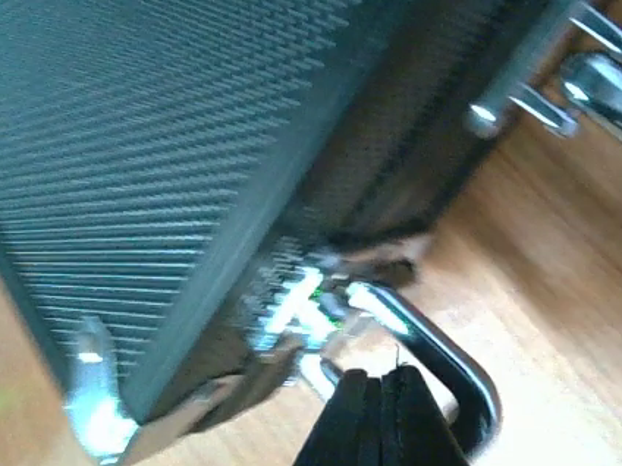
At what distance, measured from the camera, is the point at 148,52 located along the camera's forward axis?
0.304 ft

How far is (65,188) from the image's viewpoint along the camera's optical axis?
11.1 centimetres

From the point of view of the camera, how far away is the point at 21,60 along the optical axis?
117 millimetres

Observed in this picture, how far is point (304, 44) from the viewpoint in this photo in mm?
74

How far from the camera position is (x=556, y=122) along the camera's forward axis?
89 mm

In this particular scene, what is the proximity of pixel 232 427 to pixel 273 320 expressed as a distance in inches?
3.78

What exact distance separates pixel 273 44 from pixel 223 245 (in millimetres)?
30

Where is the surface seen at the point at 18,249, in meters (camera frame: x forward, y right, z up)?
(0.124, -0.059, -0.003)

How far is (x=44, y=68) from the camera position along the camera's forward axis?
0.367 feet

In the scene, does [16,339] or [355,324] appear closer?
[355,324]

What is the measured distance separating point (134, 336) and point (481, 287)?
0.072 meters

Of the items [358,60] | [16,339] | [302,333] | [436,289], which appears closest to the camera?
[358,60]

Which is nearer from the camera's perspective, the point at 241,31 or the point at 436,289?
the point at 241,31

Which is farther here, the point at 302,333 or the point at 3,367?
the point at 3,367

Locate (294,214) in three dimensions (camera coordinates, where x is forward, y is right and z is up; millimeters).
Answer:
(82, -2, 3)

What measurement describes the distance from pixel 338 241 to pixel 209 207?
2.3 centimetres

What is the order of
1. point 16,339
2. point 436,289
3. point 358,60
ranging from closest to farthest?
point 358,60
point 436,289
point 16,339

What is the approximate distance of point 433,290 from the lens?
0.441 ft

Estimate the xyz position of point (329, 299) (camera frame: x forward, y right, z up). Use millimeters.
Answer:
(99, 3, -11)

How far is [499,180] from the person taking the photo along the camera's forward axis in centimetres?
12.1

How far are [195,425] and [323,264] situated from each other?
1.83 inches

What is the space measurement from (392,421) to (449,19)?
0.051m

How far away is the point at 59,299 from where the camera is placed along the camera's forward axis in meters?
0.115
